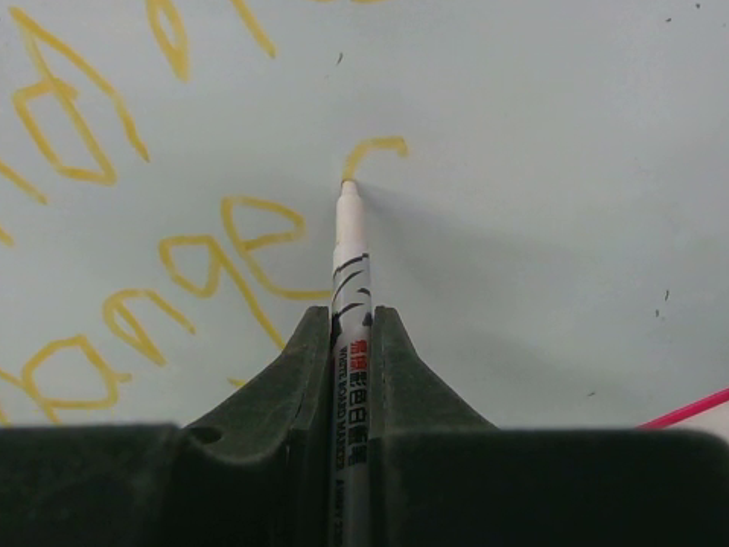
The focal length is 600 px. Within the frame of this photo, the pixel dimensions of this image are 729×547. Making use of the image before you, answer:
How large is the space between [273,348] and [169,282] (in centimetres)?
4.2

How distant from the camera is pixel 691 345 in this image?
0.216 m

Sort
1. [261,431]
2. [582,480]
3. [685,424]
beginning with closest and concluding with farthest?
[582,480], [261,431], [685,424]

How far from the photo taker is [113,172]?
175 mm

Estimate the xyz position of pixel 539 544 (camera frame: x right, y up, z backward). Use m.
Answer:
(0.009, -0.014, -0.032)

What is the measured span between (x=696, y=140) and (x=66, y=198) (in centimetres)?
18.9

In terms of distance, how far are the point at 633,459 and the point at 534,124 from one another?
0.148 metres

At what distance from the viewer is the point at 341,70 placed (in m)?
0.160

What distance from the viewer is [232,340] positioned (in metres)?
0.211

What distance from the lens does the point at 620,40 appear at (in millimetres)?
156

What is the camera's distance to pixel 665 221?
0.187 m

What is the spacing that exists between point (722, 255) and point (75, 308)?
21.6 cm

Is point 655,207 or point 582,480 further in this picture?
point 655,207

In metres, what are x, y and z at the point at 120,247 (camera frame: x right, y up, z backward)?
(-0.076, 0.008, -0.189)

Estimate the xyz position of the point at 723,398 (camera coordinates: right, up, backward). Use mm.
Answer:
(141, -49, -232)

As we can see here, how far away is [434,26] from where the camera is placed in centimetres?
15.3

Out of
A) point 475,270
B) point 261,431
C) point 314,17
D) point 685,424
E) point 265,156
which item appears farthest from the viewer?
point 685,424

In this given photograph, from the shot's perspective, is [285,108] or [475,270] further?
[475,270]

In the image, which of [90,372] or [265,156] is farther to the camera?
[90,372]

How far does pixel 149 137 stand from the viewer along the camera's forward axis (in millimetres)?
169

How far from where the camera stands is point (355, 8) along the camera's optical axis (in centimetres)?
15.1

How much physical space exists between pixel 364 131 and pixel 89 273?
0.100m

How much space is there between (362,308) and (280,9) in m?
0.079
